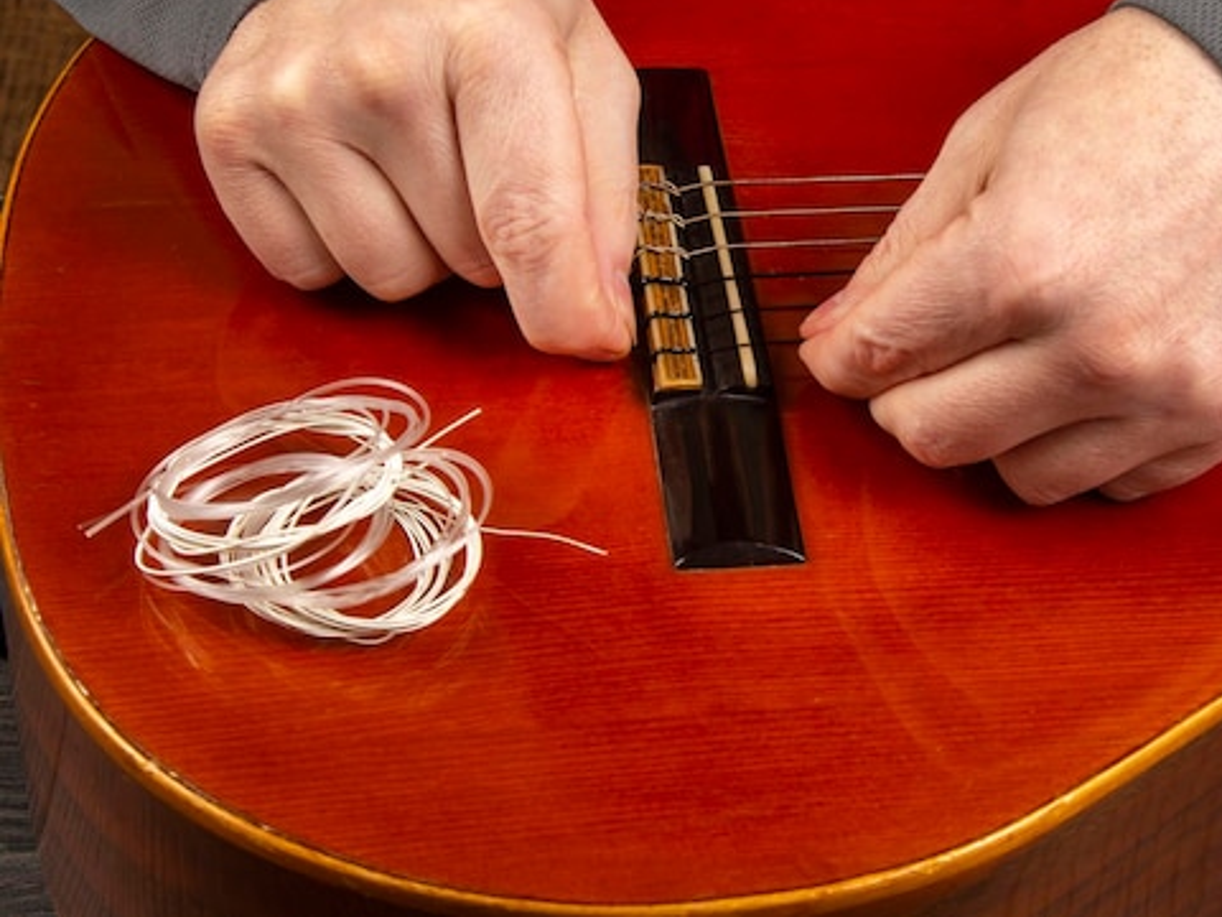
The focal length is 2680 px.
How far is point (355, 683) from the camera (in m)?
0.862
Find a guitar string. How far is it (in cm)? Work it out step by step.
Pixel: (319, 515)
Opposite edges: (85, 526), (594, 546)
Span in the image = √((594 − 85)² + (546 − 526)²) = 509 px
Real span ≈ 16.9 cm
Depth = focal length × real span ÷ span in the image = 2680 × 16.9 ÷ 509 = 89.0 cm
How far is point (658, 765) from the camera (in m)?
0.861
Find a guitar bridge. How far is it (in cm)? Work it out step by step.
Pixel: (703, 345)
Opposite edges: (663, 70), (739, 564)
Span in the image = √((739 − 663)² + (564 − 70)²) = 500 px
Real span ≈ 18.1 cm
Depth = focal length × real span ÷ span in the image = 2680 × 18.1 ÷ 500 = 97.0 cm
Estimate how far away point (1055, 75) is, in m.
0.931
